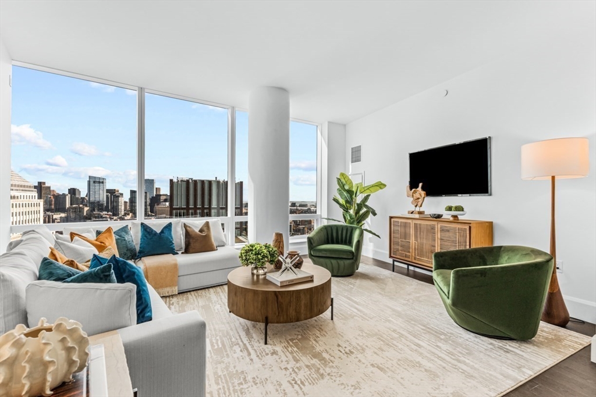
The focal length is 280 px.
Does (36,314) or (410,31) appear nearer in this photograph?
(36,314)

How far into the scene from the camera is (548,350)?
2189 millimetres

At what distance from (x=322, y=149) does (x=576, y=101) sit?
4127 millimetres

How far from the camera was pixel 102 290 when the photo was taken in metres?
1.27

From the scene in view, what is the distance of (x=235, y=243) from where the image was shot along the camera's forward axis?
5227 mm

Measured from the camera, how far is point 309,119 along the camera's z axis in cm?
604

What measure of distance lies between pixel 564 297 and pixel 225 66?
15.5 feet

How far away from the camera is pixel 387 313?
113 inches

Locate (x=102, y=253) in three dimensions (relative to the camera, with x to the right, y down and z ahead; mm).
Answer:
(-1838, 513, 2674)

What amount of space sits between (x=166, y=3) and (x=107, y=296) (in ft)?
8.51

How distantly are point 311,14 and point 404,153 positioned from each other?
115 inches

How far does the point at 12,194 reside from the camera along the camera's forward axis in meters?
3.64

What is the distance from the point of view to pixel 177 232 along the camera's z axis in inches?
159

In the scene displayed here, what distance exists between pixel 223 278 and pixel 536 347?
3216mm

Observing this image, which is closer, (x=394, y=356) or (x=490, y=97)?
(x=394, y=356)

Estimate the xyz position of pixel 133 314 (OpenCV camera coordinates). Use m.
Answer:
(-0.80, 0.56, 1.38)

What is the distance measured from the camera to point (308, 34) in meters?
3.04

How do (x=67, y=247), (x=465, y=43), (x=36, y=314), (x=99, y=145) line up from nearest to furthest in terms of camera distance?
(x=36, y=314) → (x=67, y=247) → (x=465, y=43) → (x=99, y=145)

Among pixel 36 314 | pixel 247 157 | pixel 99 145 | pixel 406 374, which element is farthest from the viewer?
pixel 247 157

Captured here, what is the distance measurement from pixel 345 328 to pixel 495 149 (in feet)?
9.47

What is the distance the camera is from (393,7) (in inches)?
102

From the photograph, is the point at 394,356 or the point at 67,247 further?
the point at 67,247

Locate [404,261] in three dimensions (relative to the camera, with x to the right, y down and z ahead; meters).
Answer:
(1.59, 0.95, 4.27)
